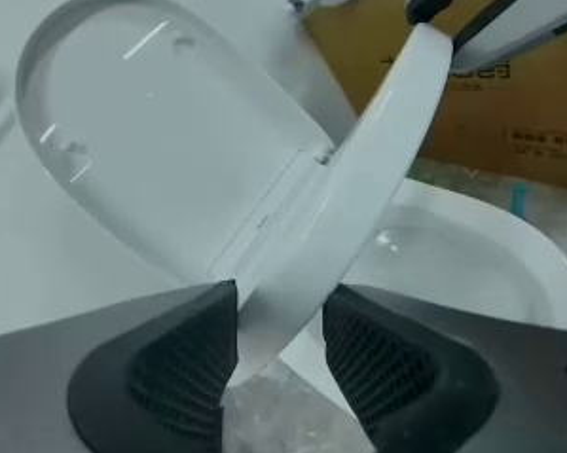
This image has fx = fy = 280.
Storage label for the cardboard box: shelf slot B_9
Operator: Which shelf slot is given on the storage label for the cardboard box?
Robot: Slot B_9
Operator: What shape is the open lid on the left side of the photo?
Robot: The lid is a long oval with a rounded end.
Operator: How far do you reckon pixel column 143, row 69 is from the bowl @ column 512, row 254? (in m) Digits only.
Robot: 0.613
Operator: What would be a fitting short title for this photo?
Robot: Gripper handling a toilet seat
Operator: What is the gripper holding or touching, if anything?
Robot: The gripper is holding a white toilet seat between its dark fingers.
